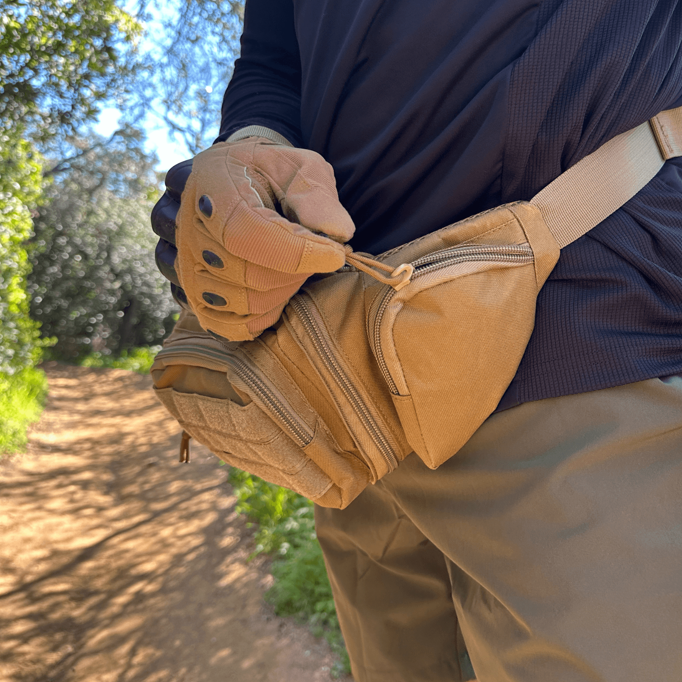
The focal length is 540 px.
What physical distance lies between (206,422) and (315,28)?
34.9 inches

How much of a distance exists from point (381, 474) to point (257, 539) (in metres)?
3.43

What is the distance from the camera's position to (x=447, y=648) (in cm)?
132

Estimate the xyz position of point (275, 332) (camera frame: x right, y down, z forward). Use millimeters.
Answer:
(-126, -17, 1035)

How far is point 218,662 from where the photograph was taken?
9.93ft

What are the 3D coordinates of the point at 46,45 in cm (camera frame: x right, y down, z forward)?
(-379, -381, 695)

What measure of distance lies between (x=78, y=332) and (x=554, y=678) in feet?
34.2

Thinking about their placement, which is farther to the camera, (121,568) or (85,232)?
(85,232)

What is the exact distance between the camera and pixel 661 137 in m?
0.90

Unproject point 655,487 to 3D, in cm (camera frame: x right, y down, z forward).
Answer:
(44, 20, 75)

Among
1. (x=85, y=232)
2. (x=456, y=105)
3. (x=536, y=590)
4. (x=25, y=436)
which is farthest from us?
(x=85, y=232)

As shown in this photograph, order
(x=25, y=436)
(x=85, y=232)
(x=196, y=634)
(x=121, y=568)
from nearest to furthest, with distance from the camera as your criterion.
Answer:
(x=196, y=634)
(x=121, y=568)
(x=25, y=436)
(x=85, y=232)

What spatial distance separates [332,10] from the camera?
1.14 m

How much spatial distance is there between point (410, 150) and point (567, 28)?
31 centimetres

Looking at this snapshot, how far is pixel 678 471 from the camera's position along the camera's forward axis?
755 mm

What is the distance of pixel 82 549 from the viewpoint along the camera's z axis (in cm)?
409

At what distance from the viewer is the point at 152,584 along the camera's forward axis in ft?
12.2

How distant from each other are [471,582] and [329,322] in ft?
1.75

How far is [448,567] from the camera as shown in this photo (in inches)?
41.9

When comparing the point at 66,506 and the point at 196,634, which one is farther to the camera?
the point at 66,506

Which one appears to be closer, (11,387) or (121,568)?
(121,568)

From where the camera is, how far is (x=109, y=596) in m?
3.59

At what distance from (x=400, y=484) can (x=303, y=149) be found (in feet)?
2.25
